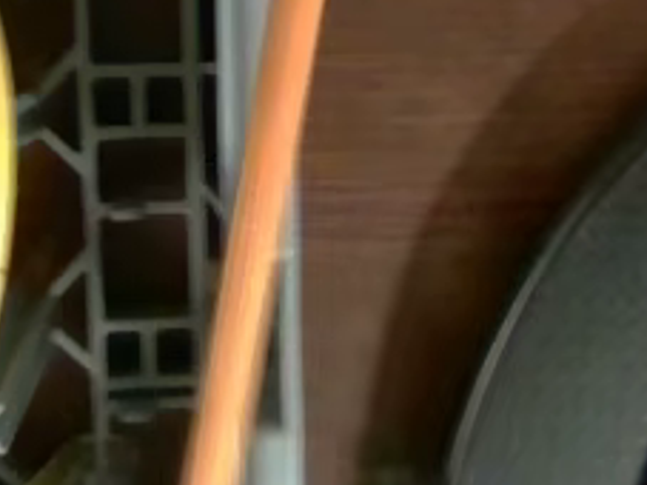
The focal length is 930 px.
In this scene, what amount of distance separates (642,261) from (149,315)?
0.146 metres

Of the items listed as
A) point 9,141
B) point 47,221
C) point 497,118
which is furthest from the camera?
point 497,118

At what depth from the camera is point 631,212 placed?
11.03 inches

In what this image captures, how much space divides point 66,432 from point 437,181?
0.418ft

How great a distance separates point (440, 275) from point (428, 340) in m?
0.020

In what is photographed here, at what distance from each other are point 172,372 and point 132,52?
8.8cm

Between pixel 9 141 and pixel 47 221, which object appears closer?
pixel 9 141

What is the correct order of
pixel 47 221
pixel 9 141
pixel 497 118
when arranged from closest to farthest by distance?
pixel 9 141 → pixel 47 221 → pixel 497 118

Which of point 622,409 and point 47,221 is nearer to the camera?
point 47,221

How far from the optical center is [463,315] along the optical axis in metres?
0.281

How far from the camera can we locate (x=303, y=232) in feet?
0.876

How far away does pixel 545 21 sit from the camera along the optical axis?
0.268m

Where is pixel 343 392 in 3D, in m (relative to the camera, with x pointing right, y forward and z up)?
(0.005, 0.278, -0.043)

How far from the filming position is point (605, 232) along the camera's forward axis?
28.0cm

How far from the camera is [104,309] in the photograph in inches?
9.82

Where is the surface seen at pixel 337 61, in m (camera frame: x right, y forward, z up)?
(0.004, 0.260, 0.051)

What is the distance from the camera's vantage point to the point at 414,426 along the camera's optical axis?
0.933 feet

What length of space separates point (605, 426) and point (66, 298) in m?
0.164

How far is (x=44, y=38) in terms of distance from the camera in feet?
0.791

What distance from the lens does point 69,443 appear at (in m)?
0.261

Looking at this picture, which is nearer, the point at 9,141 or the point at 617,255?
the point at 9,141

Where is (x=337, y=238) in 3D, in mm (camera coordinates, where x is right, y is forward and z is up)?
(4, 269, 2)
